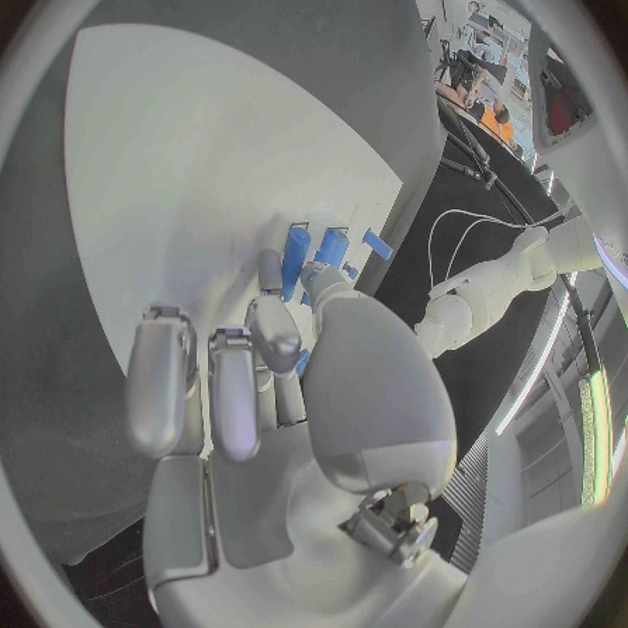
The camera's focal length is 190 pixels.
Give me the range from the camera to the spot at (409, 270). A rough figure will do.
69 centimeters from the camera.

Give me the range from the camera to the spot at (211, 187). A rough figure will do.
7 centimeters from the camera.

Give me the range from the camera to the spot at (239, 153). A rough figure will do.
7 centimeters from the camera.

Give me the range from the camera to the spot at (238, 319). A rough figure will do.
14 centimeters from the camera.

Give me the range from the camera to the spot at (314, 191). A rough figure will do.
13 centimeters from the camera.

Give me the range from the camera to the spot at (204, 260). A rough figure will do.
9 centimeters from the camera.

